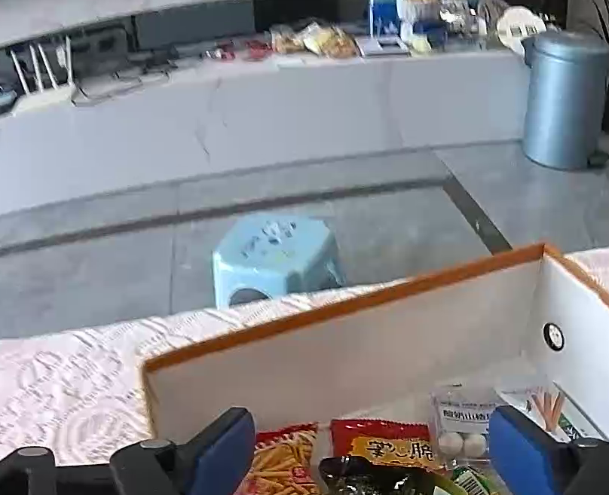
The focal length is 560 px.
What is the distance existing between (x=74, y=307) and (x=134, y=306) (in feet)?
0.513

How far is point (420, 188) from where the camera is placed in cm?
153.4

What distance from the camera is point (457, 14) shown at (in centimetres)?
163.4

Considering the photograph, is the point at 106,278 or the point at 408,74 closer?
the point at 106,278

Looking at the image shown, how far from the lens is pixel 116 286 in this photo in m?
1.286

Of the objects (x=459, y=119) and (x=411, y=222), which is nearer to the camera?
(x=411, y=222)

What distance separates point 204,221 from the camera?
58.23 inches

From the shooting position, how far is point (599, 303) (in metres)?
0.337

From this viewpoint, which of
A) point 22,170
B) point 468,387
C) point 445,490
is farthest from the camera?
point 22,170

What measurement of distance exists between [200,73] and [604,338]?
145.6 centimetres

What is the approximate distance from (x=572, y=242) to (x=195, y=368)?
3.924 ft

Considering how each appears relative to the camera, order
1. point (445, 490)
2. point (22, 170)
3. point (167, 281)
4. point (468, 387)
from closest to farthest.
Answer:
1. point (445, 490)
2. point (468, 387)
3. point (167, 281)
4. point (22, 170)

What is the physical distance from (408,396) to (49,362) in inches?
12.98

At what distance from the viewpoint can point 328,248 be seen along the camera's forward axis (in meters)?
1.086

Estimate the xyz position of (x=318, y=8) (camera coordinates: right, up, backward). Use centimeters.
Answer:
(3.0, 78.8, -174.3)

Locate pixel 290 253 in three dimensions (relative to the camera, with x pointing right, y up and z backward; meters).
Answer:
(-0.026, -0.011, -1.054)

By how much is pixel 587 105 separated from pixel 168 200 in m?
1.251

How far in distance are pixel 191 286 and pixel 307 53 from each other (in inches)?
31.65

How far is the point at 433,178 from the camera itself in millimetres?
1581

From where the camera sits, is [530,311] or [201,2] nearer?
[530,311]

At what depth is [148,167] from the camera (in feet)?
5.335

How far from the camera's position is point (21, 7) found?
150.6 centimetres

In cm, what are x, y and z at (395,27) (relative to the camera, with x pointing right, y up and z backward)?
(27.8, 71.7, -171.3)
